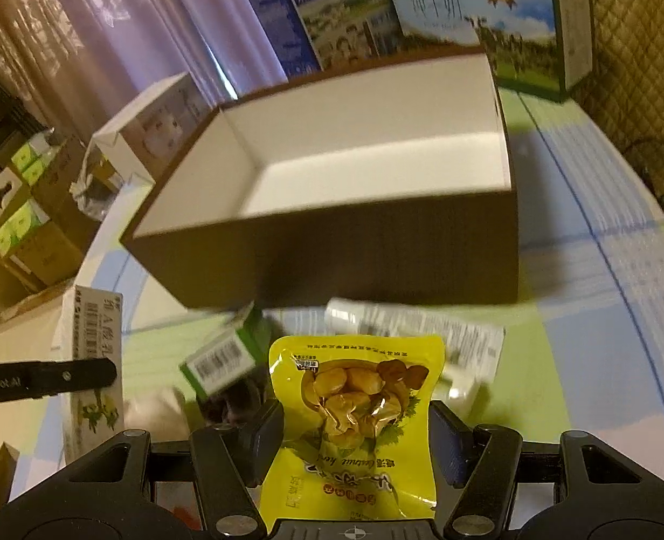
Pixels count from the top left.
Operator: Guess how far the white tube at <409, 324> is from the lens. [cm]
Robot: 30.5 centimetres.
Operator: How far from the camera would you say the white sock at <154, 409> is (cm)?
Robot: 29.3 centimetres.
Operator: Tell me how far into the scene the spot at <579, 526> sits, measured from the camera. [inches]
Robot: 1.8 inches.
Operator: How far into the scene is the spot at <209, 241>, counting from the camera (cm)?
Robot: 31.6 centimetres.
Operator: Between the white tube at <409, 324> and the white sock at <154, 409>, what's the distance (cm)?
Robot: 21.7 centimetres.
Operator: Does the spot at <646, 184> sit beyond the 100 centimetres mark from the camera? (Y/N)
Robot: N.
